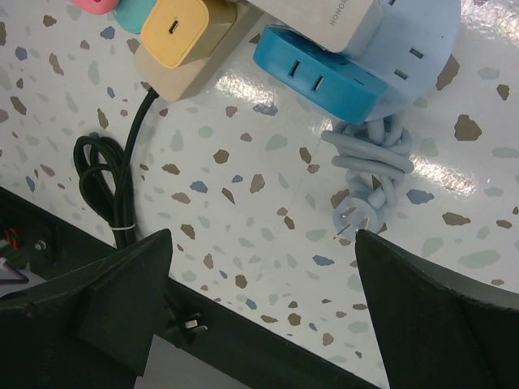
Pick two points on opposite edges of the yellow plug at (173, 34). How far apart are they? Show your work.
Actual size ≈ 4.9 cm
Opposite edges: (141, 34), (225, 34)
Size in the image = 225 - 141 = 84 px
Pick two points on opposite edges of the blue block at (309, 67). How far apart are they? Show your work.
Actual size ≈ 6.1 cm
Opposite edges: (261, 37), (373, 108)
Size in the image = √((373 - 261)² + (108 - 37)²) = 133 px
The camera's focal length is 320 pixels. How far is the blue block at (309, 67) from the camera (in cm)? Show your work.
Depth = focal length · actual size / size in the image = 320 · 6.1 / 133 = 14.7 cm
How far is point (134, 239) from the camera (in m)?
0.34
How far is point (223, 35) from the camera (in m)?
0.20
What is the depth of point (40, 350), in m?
0.06
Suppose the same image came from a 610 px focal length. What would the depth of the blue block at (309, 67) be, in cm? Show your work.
Depth = focal length · actual size / size in the image = 610 · 6.1 / 133 = 28.0 cm
